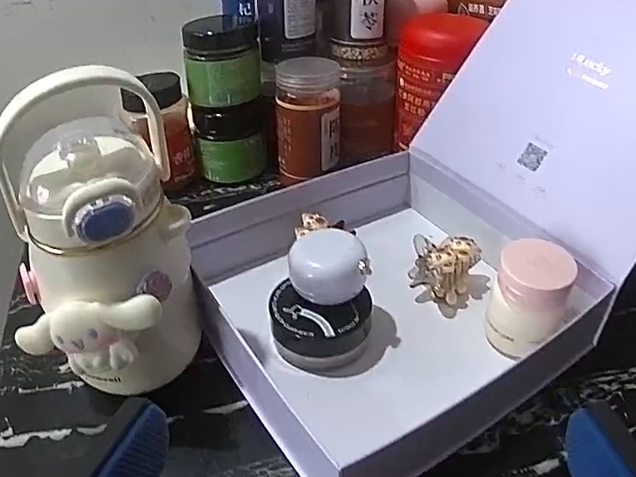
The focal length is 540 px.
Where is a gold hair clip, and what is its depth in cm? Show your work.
Location: (446, 269)
Edge pixels: (440, 304), (449, 236)
Apparent size = sqrt((449 - 440)^2 + (304 - 236)^2) = 69 px
Actual size ≈ 5.1 cm
Distance = focal length * actual size / apparent size = 540 * 5.1 / 69 = 39.9 cm
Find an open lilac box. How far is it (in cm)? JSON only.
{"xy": [386, 458], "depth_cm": 25.0}
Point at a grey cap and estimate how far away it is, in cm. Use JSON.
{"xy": [329, 265], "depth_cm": 32.8}
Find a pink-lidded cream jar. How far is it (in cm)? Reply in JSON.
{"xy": [528, 301], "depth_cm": 32.0}
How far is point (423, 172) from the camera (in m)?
0.469
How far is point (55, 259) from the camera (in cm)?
24.9
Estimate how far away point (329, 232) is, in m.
0.349
